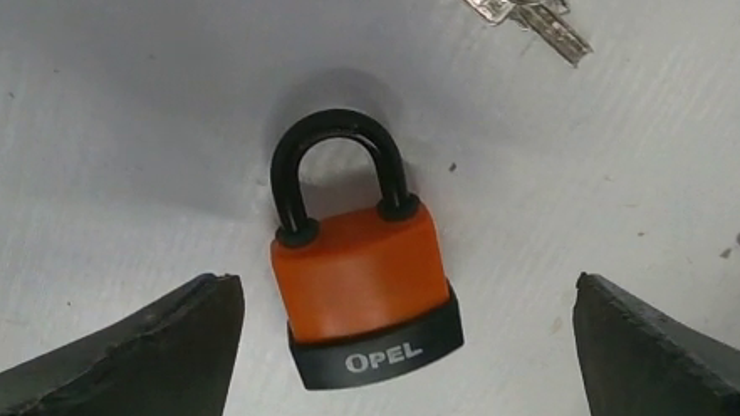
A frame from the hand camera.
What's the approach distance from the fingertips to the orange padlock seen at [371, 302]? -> Approximately 0.2 in.
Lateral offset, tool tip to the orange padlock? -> Left: 0.3 in.
